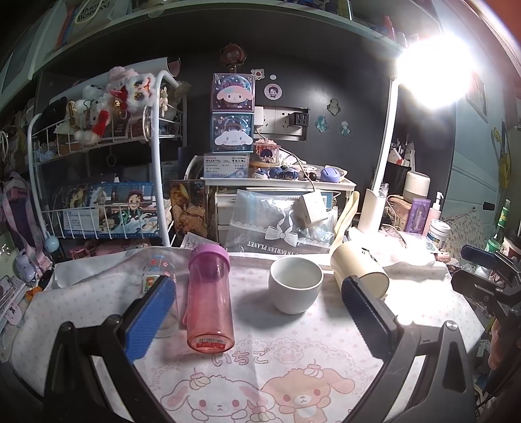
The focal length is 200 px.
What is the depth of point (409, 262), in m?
0.325
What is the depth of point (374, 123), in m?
0.540
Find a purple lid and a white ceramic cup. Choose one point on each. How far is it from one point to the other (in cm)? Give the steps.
Purple lid: pixel (205, 249), depth ≈ 31.6 cm
White ceramic cup: pixel (295, 278), depth ≈ 31.4 cm
Difference across the image ≈ 15.6 cm
Depth difference = 31.6 − 31.4 = 0.2 cm
Total distance = √(difference across the image² + depth difference²) = √(15.6² + 0.2²) = 15.6 cm
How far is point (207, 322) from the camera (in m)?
0.205
